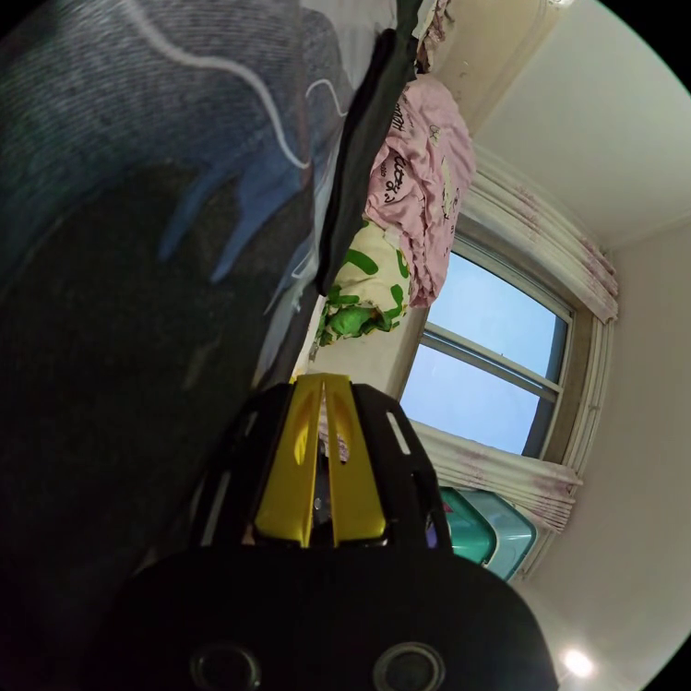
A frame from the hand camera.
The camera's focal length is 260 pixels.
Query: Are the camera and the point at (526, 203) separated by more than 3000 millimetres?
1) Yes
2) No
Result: 2
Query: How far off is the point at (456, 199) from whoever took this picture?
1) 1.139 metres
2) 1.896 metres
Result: 1
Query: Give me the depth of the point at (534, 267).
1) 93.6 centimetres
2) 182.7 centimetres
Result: 2
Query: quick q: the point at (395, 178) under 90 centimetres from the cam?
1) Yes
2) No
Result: 1
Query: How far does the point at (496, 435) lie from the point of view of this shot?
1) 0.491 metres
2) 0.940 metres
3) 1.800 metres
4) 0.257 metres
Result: 3
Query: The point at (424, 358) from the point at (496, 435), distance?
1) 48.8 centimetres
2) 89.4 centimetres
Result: 2
